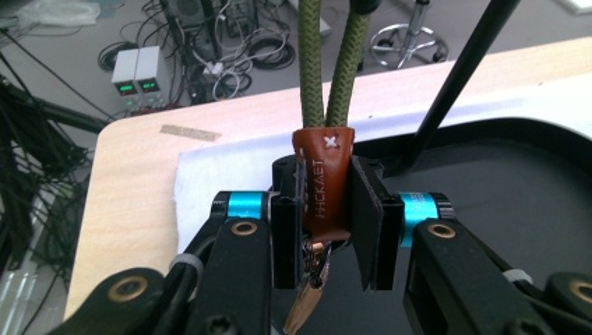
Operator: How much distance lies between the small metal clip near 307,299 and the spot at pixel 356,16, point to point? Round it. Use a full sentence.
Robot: Taking depth into account, the small metal clip near 307,299 and the spot at pixel 356,16 are 9 centimeters apart.
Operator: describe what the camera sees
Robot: A black two-jaw gripper is holding a brown leather piece with green cords over a light wooden table with a black tray on it, with cables and equipment on the floor behind.
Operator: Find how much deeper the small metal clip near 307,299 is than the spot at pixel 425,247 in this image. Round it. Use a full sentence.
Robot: How much farther the small metal clip near 307,299 is than the spot at pixel 425,247 from the camera: 4 centimeters.
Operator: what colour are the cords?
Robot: Olive green
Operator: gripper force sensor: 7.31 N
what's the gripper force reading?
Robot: The gripper force reads 7.31 N.
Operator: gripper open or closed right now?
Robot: Closed on an object
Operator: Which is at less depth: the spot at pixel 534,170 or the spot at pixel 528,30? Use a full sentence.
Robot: Checking the spot at pixel 534,170 against the spot at pixel 528,30, the one with less depth is the spot at pixel 534,170.
